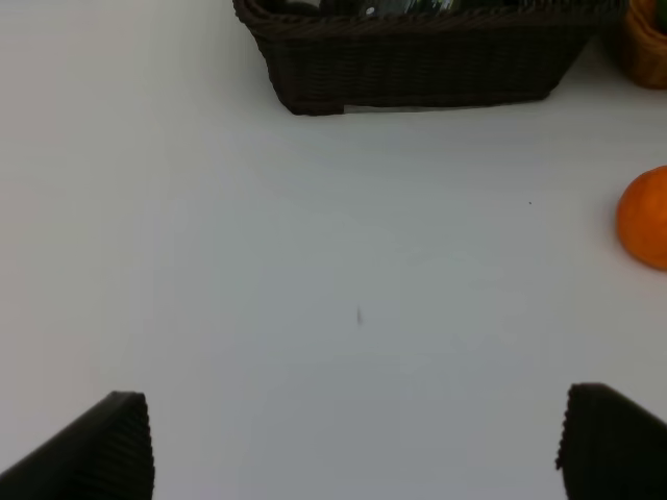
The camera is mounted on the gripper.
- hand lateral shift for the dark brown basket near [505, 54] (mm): right: 130
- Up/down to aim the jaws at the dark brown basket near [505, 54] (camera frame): up
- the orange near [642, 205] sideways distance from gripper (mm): right: 211
